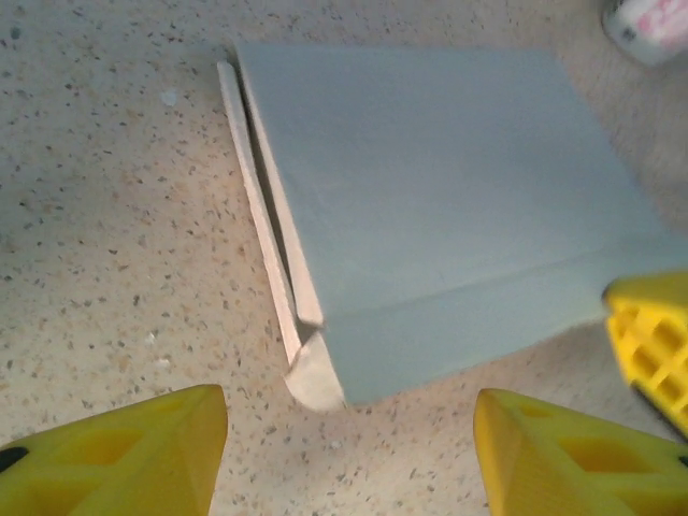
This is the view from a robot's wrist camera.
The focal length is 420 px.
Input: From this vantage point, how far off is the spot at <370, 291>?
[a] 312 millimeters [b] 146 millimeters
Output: [b] 146 millimeters
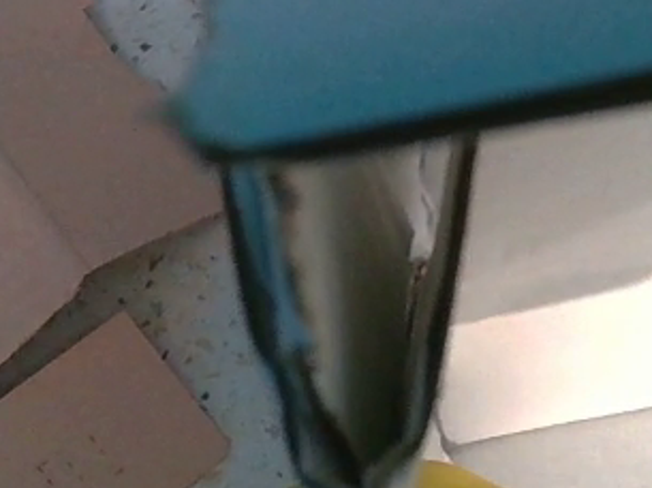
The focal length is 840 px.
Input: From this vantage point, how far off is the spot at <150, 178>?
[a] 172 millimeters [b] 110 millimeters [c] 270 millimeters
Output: [a] 172 millimeters
